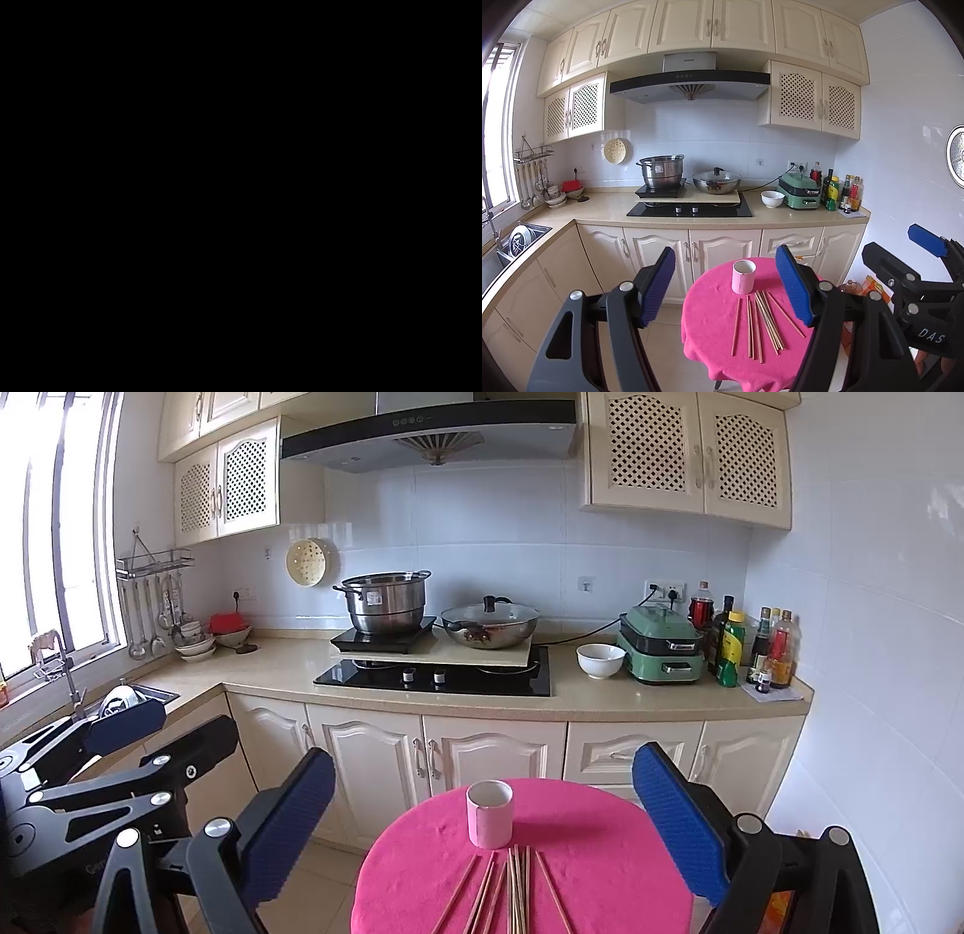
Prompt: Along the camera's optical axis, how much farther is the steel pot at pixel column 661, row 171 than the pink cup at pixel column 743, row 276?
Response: about 48.5 cm

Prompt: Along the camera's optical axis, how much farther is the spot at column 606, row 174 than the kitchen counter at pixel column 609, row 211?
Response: about 36.0 cm

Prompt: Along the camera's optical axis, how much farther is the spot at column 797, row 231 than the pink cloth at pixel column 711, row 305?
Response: about 45.7 cm

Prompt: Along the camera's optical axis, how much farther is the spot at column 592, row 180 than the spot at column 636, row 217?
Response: about 42.5 cm

